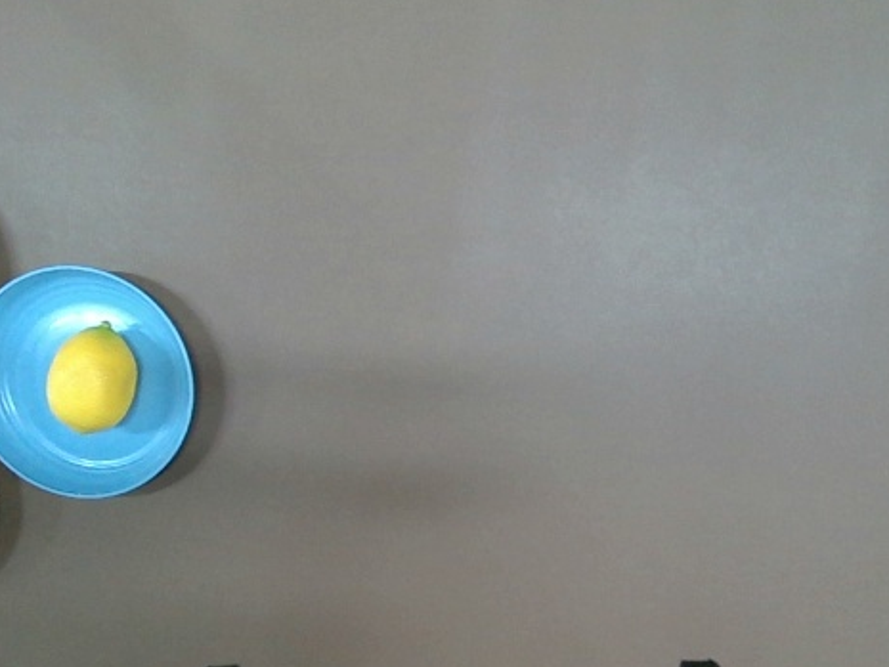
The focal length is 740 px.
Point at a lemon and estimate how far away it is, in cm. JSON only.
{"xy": [94, 371], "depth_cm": 58.4}
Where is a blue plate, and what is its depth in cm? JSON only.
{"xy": [21, 325], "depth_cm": 63.2}
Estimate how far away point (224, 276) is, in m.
0.632
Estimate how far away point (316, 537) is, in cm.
66.4
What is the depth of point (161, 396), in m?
0.636
